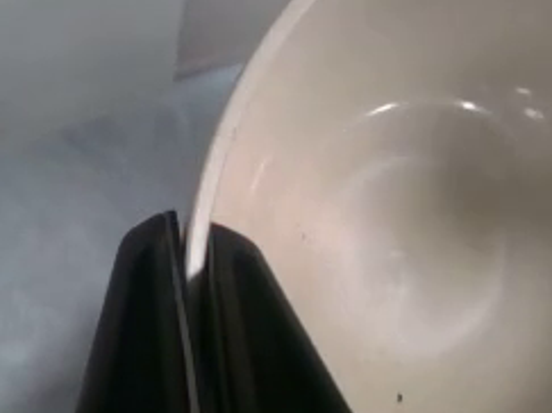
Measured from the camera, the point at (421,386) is 6.6 inches away.
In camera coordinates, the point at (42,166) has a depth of 27.1 inches.
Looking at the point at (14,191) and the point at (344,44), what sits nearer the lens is the point at (344,44).
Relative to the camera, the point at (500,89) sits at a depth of 6.5 inches.
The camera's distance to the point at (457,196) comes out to 6.8 inches.
